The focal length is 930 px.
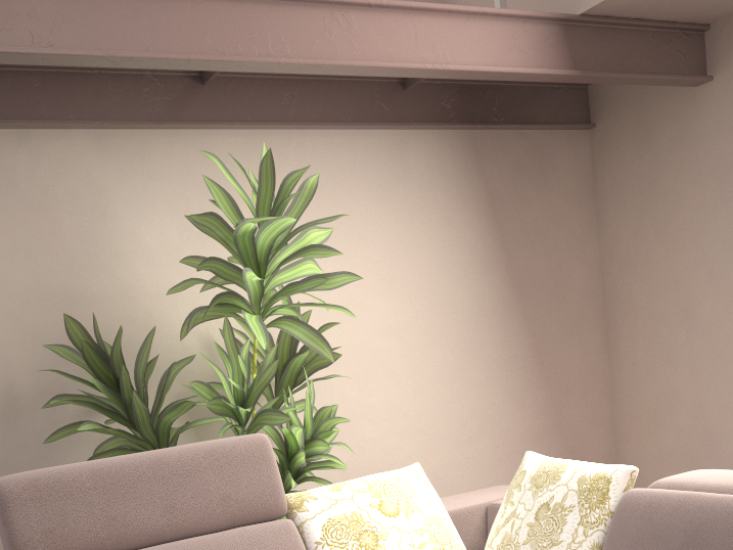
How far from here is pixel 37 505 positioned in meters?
2.39

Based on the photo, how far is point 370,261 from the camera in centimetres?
403

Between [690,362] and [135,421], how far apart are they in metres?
2.47

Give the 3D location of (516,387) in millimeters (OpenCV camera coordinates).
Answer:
(696, 507, 4313)

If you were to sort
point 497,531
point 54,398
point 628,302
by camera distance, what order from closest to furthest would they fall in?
point 497,531 → point 54,398 → point 628,302

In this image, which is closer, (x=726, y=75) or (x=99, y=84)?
(x=99, y=84)

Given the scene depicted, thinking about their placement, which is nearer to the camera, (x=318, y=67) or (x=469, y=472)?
(x=318, y=67)

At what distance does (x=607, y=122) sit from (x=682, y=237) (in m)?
0.70

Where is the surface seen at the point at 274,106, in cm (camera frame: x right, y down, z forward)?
(-35, -61, 390)

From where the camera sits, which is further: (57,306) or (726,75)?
(726,75)

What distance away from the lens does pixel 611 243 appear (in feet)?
15.0

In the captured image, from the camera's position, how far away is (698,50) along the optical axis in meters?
4.06

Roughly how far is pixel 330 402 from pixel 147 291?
840mm

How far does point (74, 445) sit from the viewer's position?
11.0 feet

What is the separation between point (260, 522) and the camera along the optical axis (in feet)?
8.76

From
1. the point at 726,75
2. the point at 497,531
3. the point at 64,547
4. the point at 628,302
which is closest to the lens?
the point at 64,547

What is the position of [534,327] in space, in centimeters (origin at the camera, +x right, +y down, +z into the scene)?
(78, 24, 440)

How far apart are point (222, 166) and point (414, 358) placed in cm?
132

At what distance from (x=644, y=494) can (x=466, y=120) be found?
2337 mm

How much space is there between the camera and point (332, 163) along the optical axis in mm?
4010

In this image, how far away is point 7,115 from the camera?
3.42m

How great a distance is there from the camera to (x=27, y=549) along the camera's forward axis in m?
2.34

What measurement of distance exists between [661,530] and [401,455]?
1.87m
